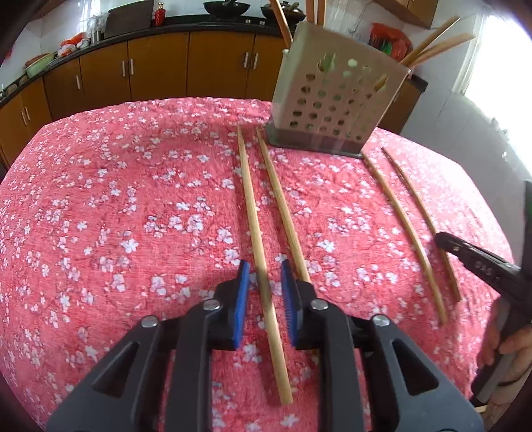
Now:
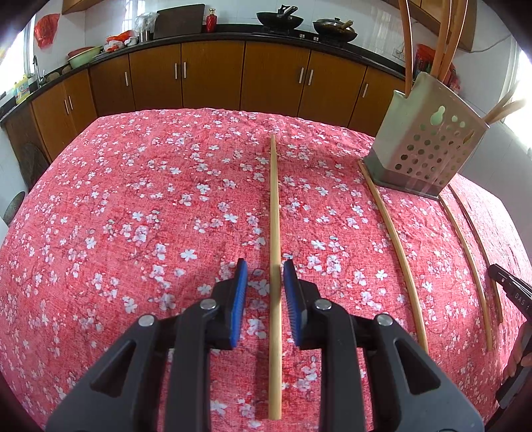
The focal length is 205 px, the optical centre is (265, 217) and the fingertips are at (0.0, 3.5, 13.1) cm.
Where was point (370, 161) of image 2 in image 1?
[269, 125]
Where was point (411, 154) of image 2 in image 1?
[305, 108]
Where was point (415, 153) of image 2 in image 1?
[309, 107]
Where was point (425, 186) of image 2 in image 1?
[336, 142]
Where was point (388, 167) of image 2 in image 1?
[281, 126]
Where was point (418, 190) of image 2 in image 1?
[329, 147]
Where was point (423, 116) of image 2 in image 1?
[307, 65]
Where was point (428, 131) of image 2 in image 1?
[319, 81]
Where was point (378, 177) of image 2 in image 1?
[274, 139]
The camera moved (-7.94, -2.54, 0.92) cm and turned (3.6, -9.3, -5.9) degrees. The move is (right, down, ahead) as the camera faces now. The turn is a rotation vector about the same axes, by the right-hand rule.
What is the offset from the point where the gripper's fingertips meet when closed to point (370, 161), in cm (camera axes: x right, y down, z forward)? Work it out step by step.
Match in image 1: (269, 125)
Lens distortion: too large to triangulate
Depth ≈ 22.8 cm
Right of the camera ≈ 13.3 cm
Down from the camera ≈ -7.0 cm
From the fingertips = (right, down, depth) - fingertips = (13.3, -7.0, 22.8) - (0.0, 3.5, 13.1) = (13.3, -10.5, 9.7) cm
Between the fingers? no
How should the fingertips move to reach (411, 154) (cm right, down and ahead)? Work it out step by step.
Match in image 1: (305, 108)
Lens distortion: too large to triangulate
Depth ≈ 17.7 cm
Right of the camera ≈ 16.2 cm
Down from the camera ≈ -7.0 cm
From the fingertips = (right, down, depth) - fingertips = (16.2, -7.0, 17.7) - (0.0, 3.5, 13.1) = (16.2, -10.5, 4.6) cm
Between the fingers? no
